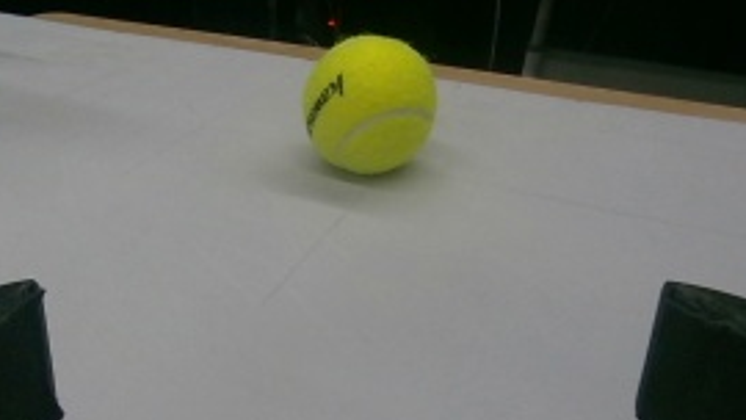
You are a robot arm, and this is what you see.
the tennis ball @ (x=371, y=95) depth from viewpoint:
10 in
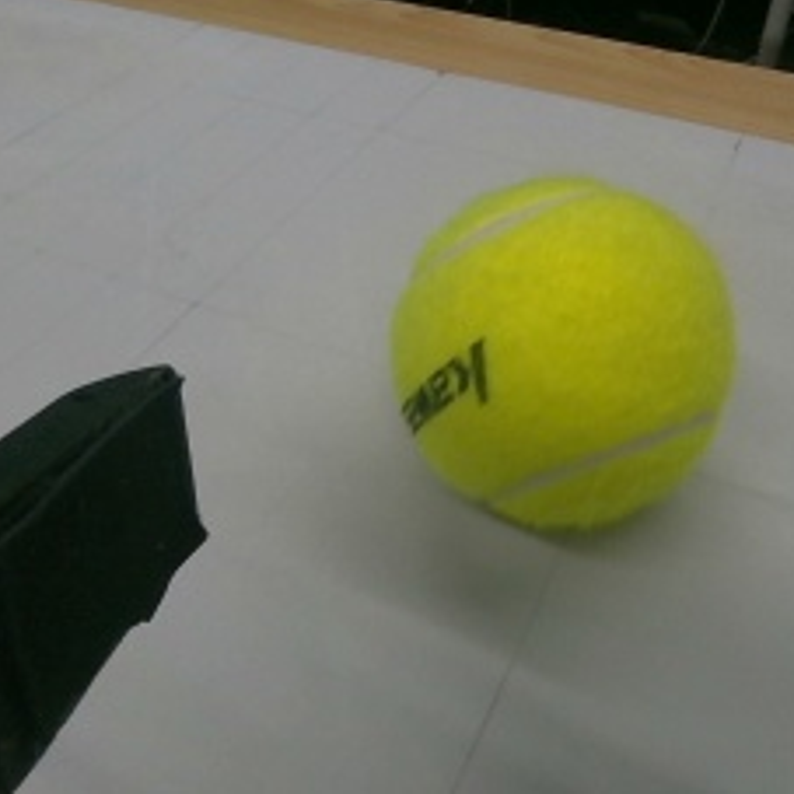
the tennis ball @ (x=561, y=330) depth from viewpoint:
5 in
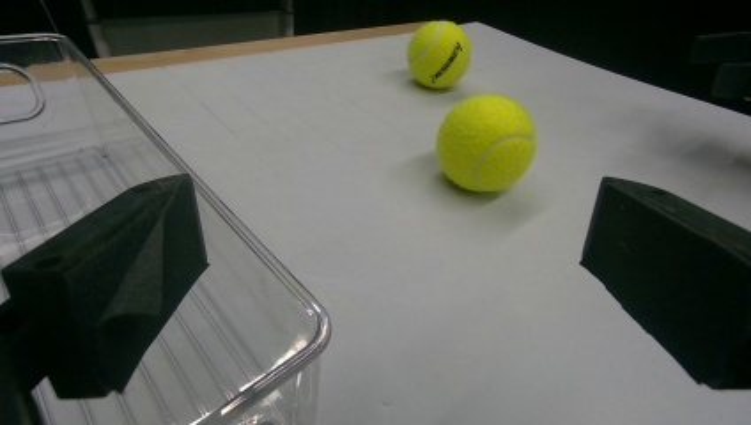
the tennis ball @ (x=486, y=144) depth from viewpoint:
9 in
